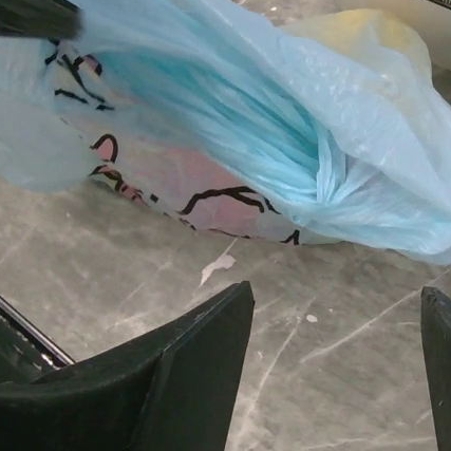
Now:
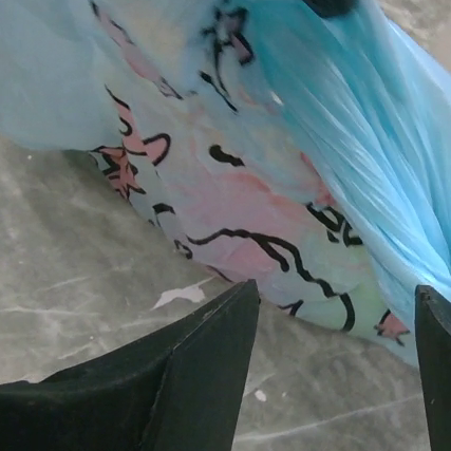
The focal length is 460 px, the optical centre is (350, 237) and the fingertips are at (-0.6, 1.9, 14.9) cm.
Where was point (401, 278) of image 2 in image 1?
[280, 207]
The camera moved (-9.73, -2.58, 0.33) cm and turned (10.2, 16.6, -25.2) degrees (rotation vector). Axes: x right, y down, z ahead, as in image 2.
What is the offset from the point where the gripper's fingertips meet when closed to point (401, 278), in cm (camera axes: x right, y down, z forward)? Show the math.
In image 1: (280, 207)
Lens distortion: small
Corrected for the turn = (280, 207) rotated by (-10.2, -16.6, 25.2) degrees = (141, 228)
Disparity in x = 141 - 401 = -260 px
Pixels from centre = 141 - 350 = -209 px
Depth = (focal length * move right - pixels from centre * move ahead) / disparity = (460 * (-9.73) - (-209) * 0.33) / (-260) = (-4475.8 - (-68.97)) / (-260) = -4406.83 / (-260) = 16.9 cm
Right of the camera = (x - centre x) * depth / focal length = (401 - 350) * 16.9 / 460 = 1.9 cm
Down from the camera = (y - centre y) * depth / focal length = (278 - 237) * 16.9 / 460 = 1.5 cm
From the fingertips = (right, down, depth) - fingertips = (1.9, 1.5, 16.9) - (-0.6, 1.9, 14.9) = (2.5, -0.4, 2.0) cm
Between the fingers? no
